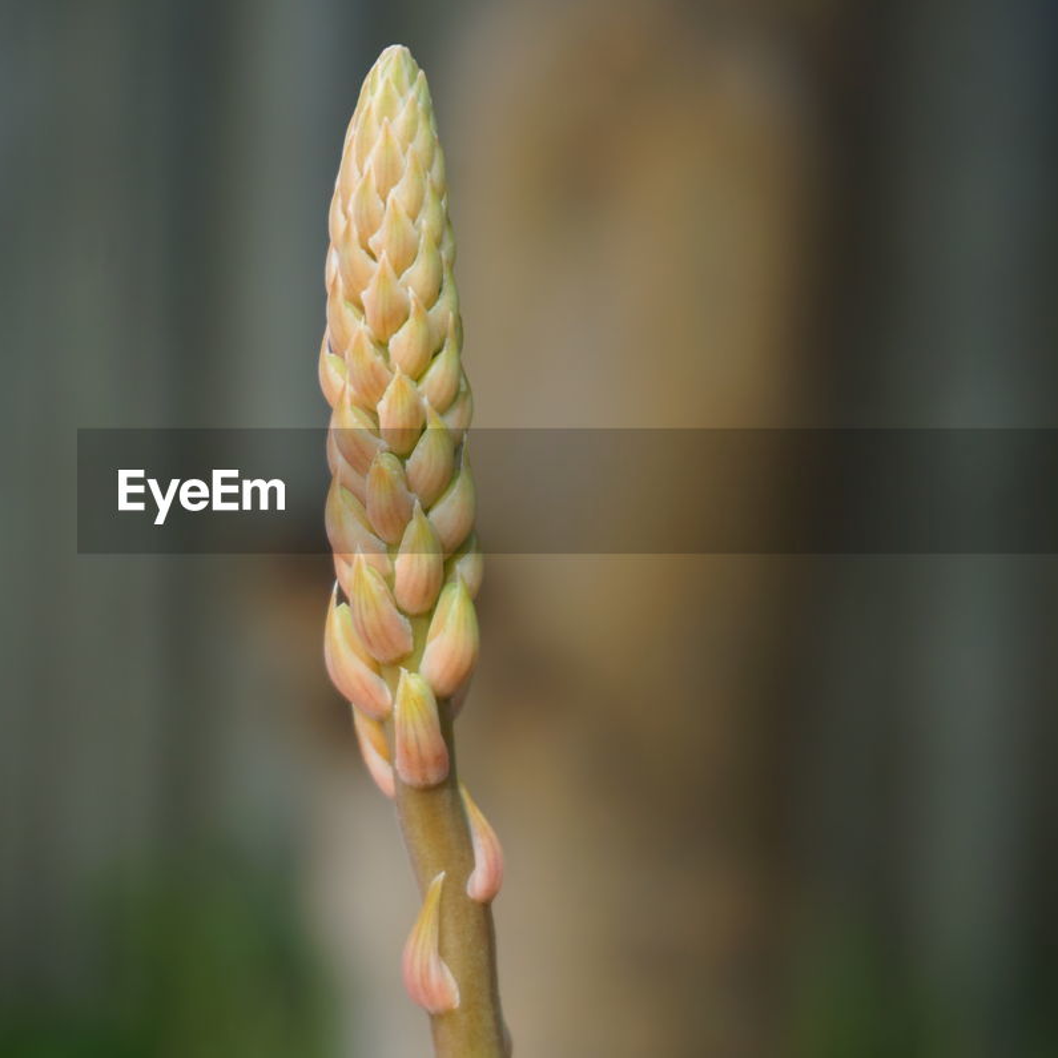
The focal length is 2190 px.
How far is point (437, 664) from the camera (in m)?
0.28
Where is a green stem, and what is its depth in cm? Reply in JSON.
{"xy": [458, 912], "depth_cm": 28.3}
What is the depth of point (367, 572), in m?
0.29
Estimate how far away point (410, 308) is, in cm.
29.6
